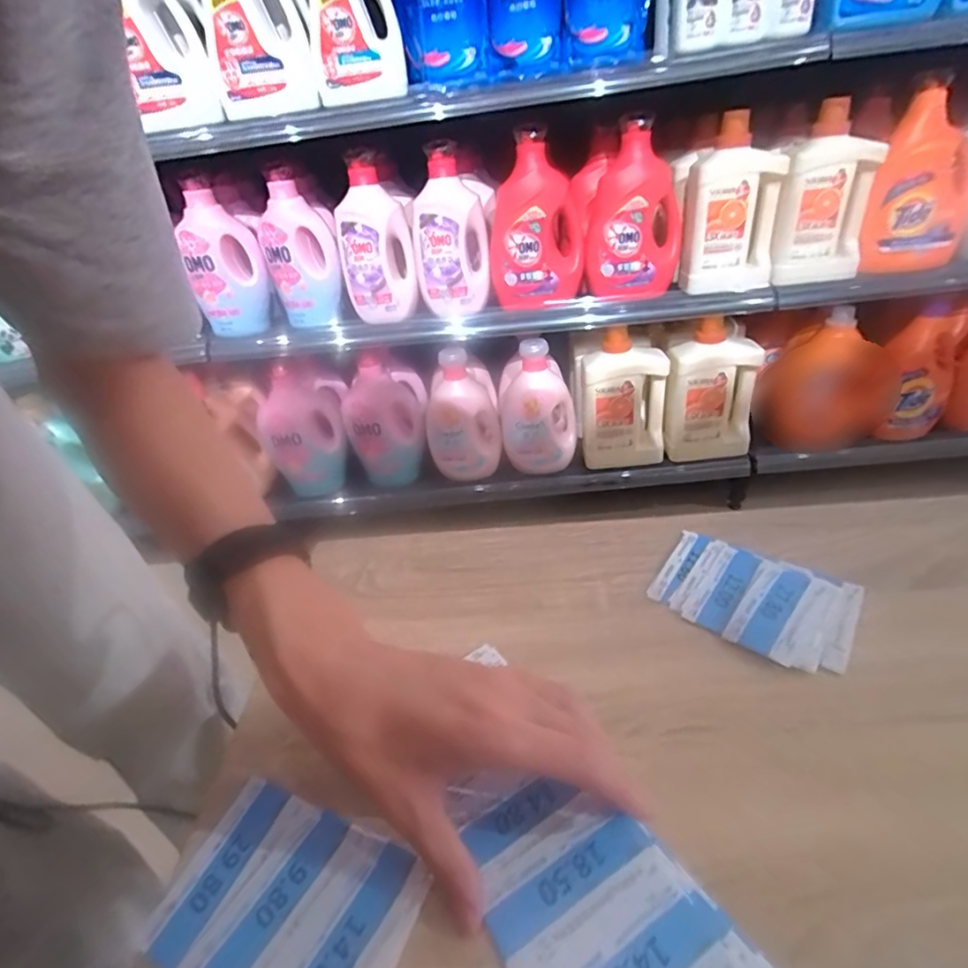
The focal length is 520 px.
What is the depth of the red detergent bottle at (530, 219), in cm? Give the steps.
Opposite edges: (536, 130), (536, 308)
True size ≈ 36.2 cm
Size in the image = 308 − 130 = 178 px
Depth = focal length × true size / size in the image = 520 × 36.2 / 178 = 105.8 cm
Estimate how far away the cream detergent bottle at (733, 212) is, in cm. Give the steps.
Opposite edges: (747, 108), (716, 293)
True size ≈ 37.0 cm
Size in the image = √((747 − 716)² + (293 − 108)²) = 188 px
Depth = focal length × true size / size in the image = 520 × 37.0 / 188 = 102.3 cm
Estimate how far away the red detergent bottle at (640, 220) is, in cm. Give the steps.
Opposite edges: (634, 118), (633, 299)
True size ≈ 36.4 cm
Size in the image = √((634 − 633)² + (299 − 118)²) = 181 px
Depth = focal length × true size / size in the image = 520 × 36.4 / 181 = 104.6 cm
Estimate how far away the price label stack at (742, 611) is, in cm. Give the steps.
Opposite edges: (653, 579), (853, 644)
True size ≈ 14.5 cm
Size in the image = √((853 − 653)² + (644 − 579)²) = 210 px
Depth = focal length × true size / size in the image = 520 × 14.5 / 210 = 35.9 cm
